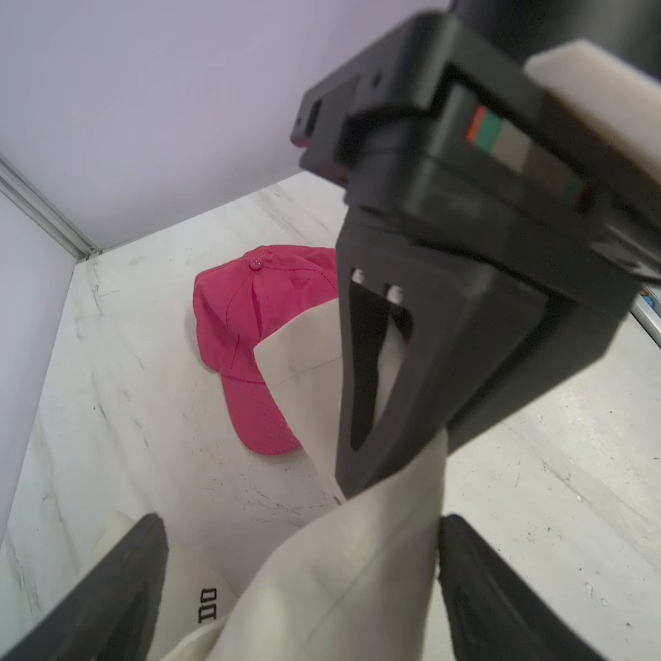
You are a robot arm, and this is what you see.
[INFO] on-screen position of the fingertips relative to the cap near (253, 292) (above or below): below
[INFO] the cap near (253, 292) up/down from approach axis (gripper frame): 7.8 cm down
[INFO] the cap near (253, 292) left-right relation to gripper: left
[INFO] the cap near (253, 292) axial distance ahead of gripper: 34.6 cm
